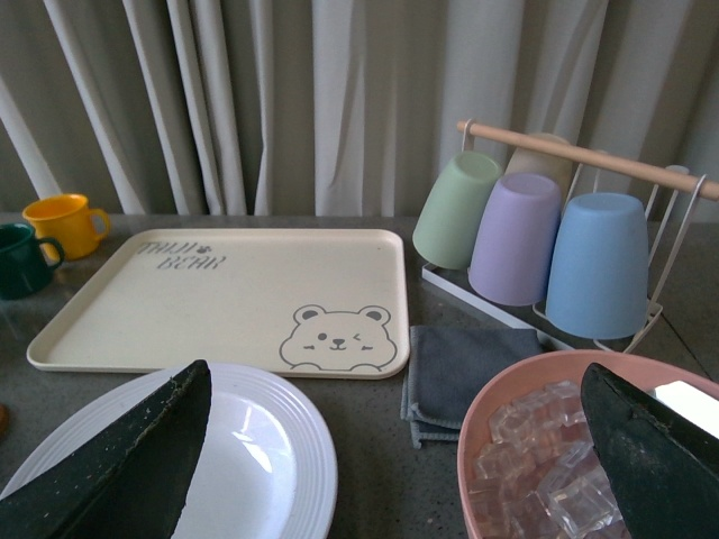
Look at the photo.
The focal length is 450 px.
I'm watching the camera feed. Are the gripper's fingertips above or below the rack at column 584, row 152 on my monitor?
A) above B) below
B) below
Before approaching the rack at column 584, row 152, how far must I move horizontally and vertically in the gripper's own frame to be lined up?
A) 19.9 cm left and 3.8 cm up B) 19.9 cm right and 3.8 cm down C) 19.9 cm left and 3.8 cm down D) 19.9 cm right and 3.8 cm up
B) 19.9 cm right and 3.8 cm down
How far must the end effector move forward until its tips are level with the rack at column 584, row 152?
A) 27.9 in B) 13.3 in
B) 13.3 in
